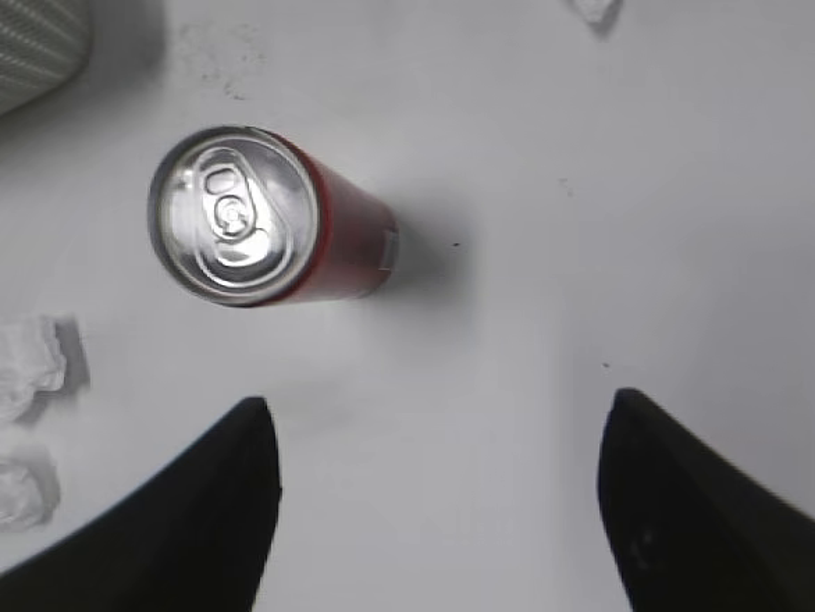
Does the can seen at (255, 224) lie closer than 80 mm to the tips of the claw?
No
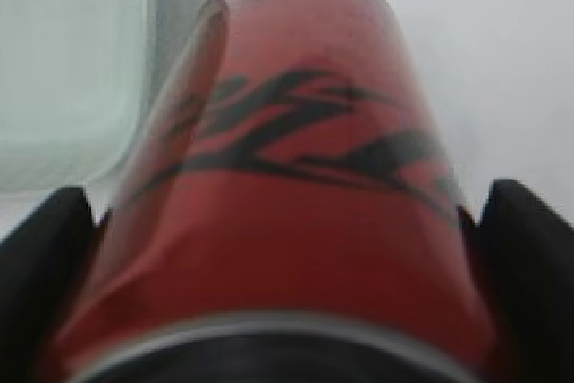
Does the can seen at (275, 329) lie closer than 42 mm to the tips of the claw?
No
